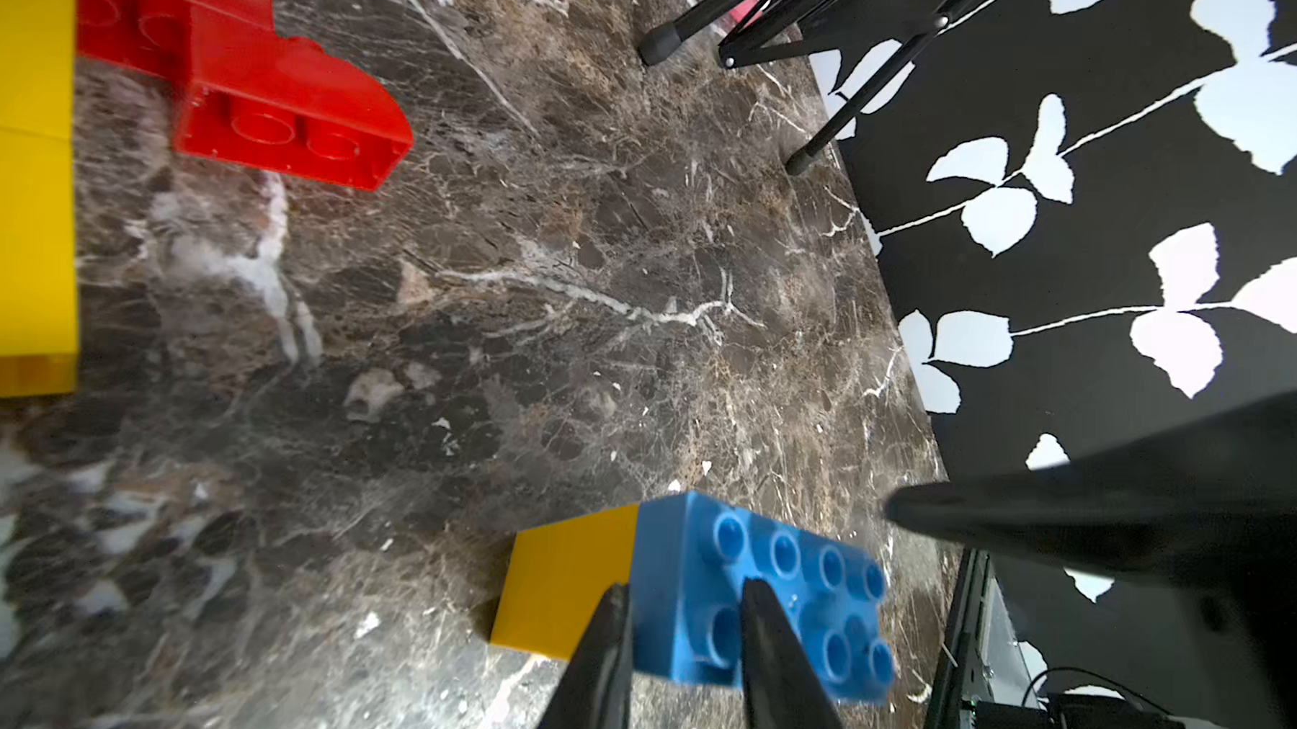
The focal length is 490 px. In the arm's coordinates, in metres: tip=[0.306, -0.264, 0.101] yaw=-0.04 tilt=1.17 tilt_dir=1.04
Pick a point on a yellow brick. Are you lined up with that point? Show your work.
Yellow brick: pixel (559, 585)
Spot straight below the gripper: (678, 601)
Gap right in the image ~ 0.006 m, ignoring height (the point only appears left of the landing spot because of the viewpoint)
Gap up in the image ~ 0.003 m
Image right, in the arm's axes = (cos(yaw), sin(yaw)) = (cos(-0.04), sin(-0.04)) = (0.999, -0.040)
Image up, in the arm's axes = (-sin(yaw), cos(yaw)) = (0.040, 0.999)
Move = gap right * image right + gap up * image up = 0.006 * (0.999, -0.040) + 0.003 * (0.040, 0.999) = (0.006, 0.003) m
Goal = tip + move = (0.306, -0.264) + (0.006, 0.003) = (0.312, -0.261) m
Length of the move = sqrt(0.006**2 + 0.003**2) = 0.007 m
Lined up (within 0.02 m)? 0.007 < 0.02, so yes
